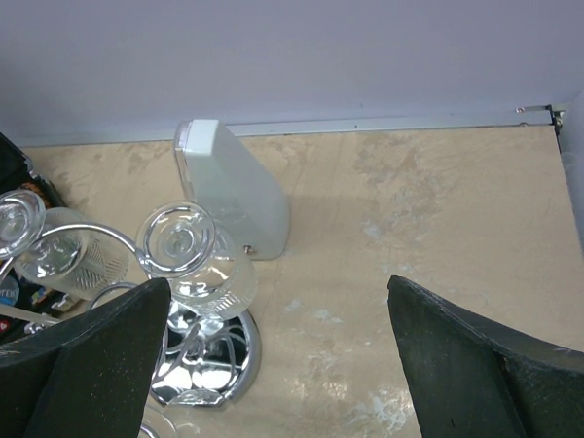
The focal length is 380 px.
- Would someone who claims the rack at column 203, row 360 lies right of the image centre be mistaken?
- Yes
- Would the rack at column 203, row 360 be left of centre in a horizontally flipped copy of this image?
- No
